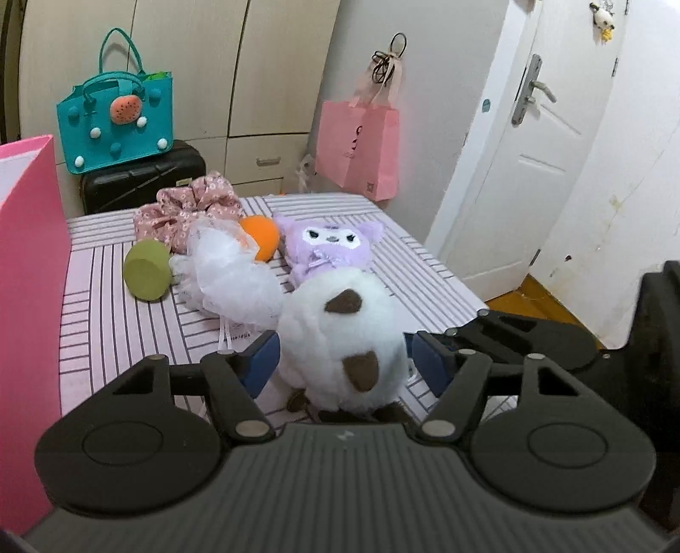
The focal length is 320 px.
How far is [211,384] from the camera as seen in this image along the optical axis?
3.17 inches

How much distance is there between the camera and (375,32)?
0.82m

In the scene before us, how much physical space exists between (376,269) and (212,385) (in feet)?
0.79

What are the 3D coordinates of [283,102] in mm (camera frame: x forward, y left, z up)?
(1012, 211, 568)

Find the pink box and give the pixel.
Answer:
(30,319)

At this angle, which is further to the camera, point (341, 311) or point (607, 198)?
point (607, 198)

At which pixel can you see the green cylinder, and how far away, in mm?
(147, 270), 192 mm

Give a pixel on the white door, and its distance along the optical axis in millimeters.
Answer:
(531, 170), 912 millimeters

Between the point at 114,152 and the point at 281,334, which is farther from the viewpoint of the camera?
the point at 114,152

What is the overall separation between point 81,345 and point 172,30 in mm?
893

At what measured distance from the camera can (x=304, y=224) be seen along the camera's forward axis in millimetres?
277

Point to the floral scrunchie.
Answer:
(187,209)

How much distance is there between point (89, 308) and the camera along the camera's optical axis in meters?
0.18

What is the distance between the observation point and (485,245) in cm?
104.0

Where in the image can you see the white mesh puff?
[230,272]

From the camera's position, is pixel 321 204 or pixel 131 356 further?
pixel 321 204

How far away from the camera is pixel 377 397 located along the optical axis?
14.6 centimetres

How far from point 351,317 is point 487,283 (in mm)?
1261

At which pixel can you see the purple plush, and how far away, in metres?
(327, 251), 0.253 metres

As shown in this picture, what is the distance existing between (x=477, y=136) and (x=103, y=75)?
0.83 m

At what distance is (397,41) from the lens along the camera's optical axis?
76.1 cm

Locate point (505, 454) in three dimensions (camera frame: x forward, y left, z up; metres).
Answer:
(0.045, -0.030, -0.035)

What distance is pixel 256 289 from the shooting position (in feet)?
0.60
